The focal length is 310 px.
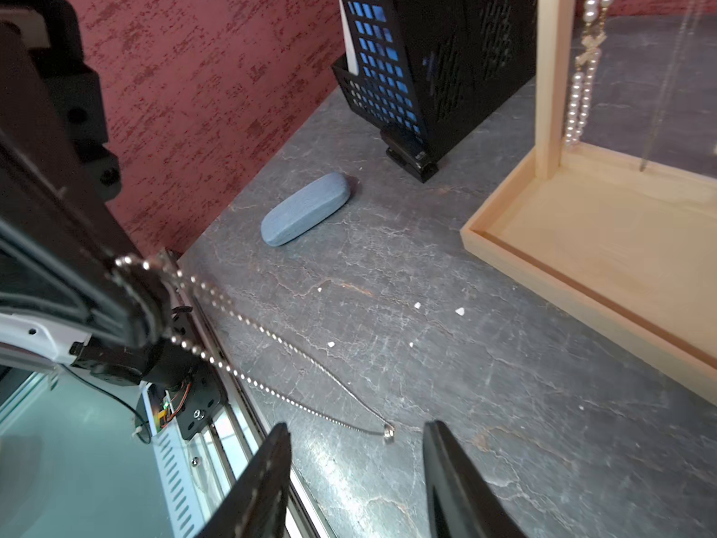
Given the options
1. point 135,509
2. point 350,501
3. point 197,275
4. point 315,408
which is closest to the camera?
point 350,501

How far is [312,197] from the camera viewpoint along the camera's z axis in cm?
48.2

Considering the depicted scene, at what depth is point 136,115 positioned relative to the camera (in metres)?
0.539

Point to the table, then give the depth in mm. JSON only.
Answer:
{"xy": [494, 376], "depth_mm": 301}

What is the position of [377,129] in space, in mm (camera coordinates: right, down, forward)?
(33, -233, 556)

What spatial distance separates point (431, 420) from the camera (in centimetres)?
31.3

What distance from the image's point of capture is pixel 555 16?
0.774ft

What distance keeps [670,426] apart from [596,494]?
7.3 centimetres

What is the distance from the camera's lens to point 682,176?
0.917 feet

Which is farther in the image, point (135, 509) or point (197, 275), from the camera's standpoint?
point (197, 275)

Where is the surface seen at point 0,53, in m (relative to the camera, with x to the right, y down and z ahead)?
(-0.087, -0.049, 0.074)

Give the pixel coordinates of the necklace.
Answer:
[253,371]

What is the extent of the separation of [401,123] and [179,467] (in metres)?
0.525

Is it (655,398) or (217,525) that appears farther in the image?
(655,398)

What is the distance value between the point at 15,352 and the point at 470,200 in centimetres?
50.9

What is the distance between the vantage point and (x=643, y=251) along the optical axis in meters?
0.295

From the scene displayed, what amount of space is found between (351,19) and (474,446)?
0.467 meters

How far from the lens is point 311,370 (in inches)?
15.12

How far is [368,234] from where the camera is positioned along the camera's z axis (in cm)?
44.9
